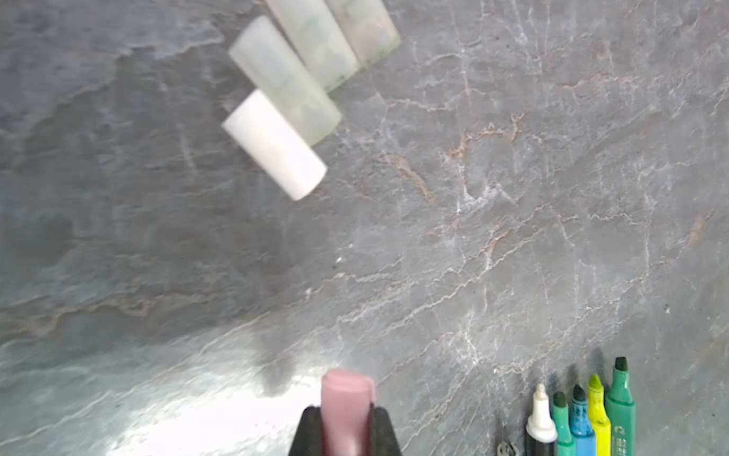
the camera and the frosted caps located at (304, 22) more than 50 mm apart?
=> Yes
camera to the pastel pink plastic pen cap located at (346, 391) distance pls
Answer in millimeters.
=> 84 mm
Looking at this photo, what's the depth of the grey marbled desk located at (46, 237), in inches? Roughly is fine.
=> 4 in
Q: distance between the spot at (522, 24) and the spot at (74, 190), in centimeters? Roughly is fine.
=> 18 cm
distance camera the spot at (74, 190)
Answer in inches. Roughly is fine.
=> 4 in
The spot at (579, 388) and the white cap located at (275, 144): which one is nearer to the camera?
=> The white cap located at (275, 144)
